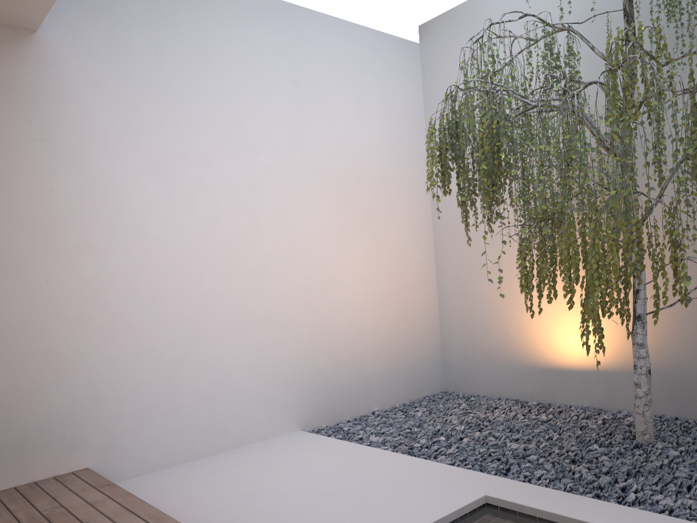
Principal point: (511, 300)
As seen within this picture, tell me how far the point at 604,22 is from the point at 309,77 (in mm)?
2250

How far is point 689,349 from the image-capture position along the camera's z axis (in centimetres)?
380

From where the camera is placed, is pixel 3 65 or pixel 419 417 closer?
pixel 3 65

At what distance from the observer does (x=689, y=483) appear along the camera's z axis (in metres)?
2.75

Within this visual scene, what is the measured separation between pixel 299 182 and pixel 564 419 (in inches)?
105

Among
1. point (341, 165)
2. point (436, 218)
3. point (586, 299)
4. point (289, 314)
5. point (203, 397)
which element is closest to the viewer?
point (586, 299)

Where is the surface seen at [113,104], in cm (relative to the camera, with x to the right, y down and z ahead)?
(-240, -117, 343)

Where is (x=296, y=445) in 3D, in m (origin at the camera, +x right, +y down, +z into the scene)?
(-1.43, 0.99, 3.89)

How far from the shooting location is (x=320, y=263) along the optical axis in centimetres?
445

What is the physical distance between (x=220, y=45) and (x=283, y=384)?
7.88ft

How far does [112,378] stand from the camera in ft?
11.2

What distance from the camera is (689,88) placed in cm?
261

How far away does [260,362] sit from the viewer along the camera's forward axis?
4.08 m

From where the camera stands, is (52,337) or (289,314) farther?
(289,314)

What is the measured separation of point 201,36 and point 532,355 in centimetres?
329

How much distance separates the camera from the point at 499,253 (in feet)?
15.8

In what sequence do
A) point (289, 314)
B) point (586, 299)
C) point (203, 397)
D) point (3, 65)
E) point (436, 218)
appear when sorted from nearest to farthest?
point (586, 299) < point (3, 65) < point (203, 397) < point (289, 314) < point (436, 218)

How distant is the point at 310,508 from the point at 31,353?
6.04 feet

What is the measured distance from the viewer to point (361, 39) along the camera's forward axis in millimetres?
4765

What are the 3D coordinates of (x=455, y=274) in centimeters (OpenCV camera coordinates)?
(-49, -23, 519)

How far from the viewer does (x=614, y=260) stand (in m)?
2.32

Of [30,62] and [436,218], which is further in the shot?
[436,218]

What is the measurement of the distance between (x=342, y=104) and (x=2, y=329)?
8.81ft
